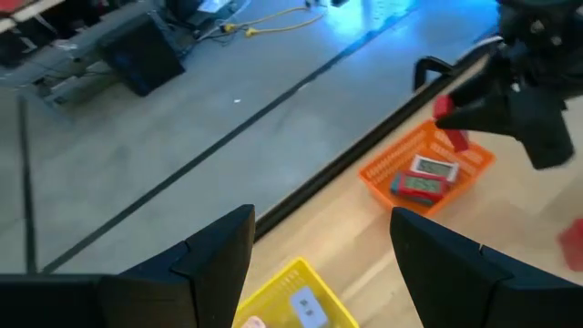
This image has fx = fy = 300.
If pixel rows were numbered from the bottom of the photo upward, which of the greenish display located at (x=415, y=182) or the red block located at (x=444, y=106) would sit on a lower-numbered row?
the greenish display

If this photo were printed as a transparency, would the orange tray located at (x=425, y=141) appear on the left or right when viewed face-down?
left

